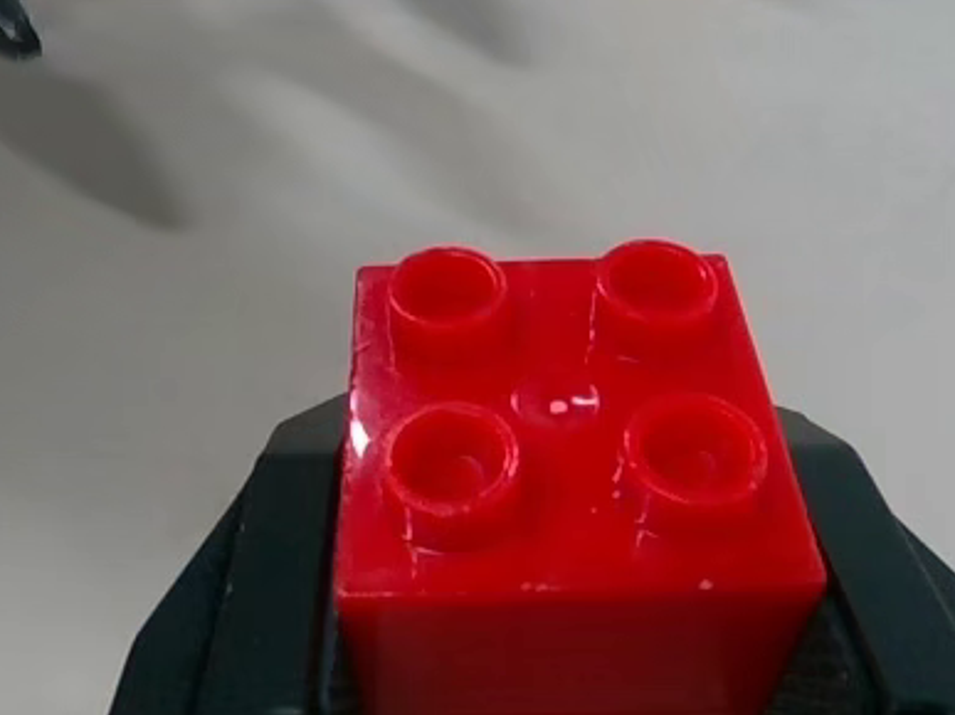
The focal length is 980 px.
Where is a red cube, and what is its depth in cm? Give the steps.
Location: (581, 573)
Opposite edges: (339, 528), (805, 512)
Span in pixels = sqrt((805 - 339)^2 + (528 - 512)^2) = 466 px
True span ≈ 3.2 cm
Depth = focal length * true span / span in pixels = 980 * 3.2 / 466 = 6.7 cm
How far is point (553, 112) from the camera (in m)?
0.180
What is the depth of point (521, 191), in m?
0.166
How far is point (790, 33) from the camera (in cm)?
19.9
